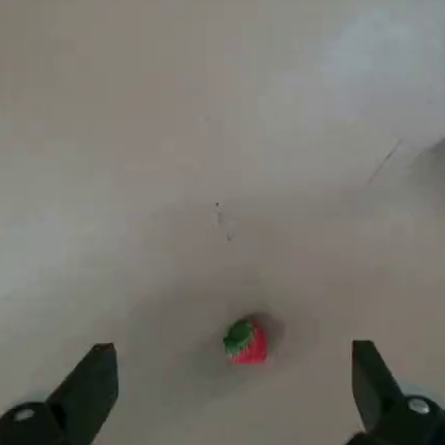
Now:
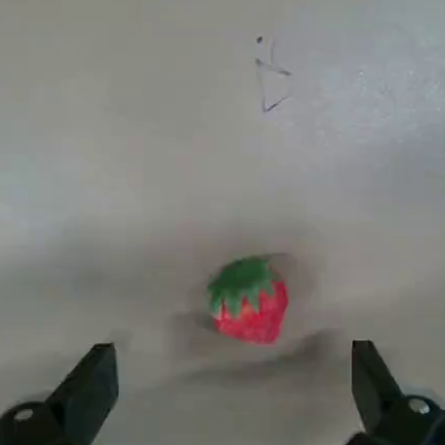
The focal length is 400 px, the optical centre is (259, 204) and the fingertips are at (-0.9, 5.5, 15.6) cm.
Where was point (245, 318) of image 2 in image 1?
[241, 355]
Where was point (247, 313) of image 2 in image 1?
[242, 352]
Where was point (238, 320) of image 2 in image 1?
[238, 356]
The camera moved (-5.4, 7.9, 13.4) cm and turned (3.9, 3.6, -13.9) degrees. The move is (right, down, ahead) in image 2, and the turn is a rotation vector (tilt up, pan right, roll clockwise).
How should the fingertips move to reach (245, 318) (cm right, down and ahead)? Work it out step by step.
Same point in image 1: (241, 355)
Lens distortion: small
Corrected for the turn = (241, 355) rotated by (-3.9, -3.6, 13.9) degrees = (175, 376)
Parallax in x = 175 - 245 = -70 px
Pixels from centre = 175 - 259 = -84 px
Depth = (focal length · move right - pixels from centre · move ahead) / parallax = (400 · (-5.4) - (-84) · 13.4) / (-70) = (-2160 - (-1125.6)) / (-70) = -1034.4 / (-70) = 14.8 cm
Right of the camera = (x - centre x) · depth / focal length = (245 - 259) · 14.8 / 400 = -0.5 cm
Down from the camera = (y - centre y) · depth / focal length = (318 - 204) · 14.8 / 400 = 4.2 cm
Offset = (right, down, depth) - fingertips = (-0.5, 4.2, 14.8) - (-0.9, 5.5, 15.6) = (0.4, -1.3, -0.8) cm
If I closed now, would that point be between the fingertips? maybe
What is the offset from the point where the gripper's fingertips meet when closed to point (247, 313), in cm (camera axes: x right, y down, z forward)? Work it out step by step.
Same point in image 1: (242, 352)
Lens distortion: small
Corrected for the turn = (242, 352) rotated by (-3.9, -3.6, 13.9) degrees = (176, 373)
Parallax in x = 176 - 247 = -71 px
Pixels from centre = 176 - 259 = -83 px
Depth = (focal length · move right - pixels from centre · move ahead) / parallax = (400 · (-5.4) - (-83) · 13.4) / (-71) = (-2160 - (-1112.2)) / (-71) = -1047.8 / (-71) = 14.8 cm
Right of the camera = (x - centre x) · depth / focal length = (247 - 259) · 14.8 / 400 = -0.4 cm
Down from the camera = (y - centre y) · depth / focal length = (313 - 204) · 14.8 / 400 = 4.0 cm
Offset = (right, down, depth) - fingertips = (-0.4, 4.0, 14.8) - (-0.9, 5.5, 15.6) = (0.5, -1.5, -0.8) cm
If I closed now, would that point be between the fingertips? maybe
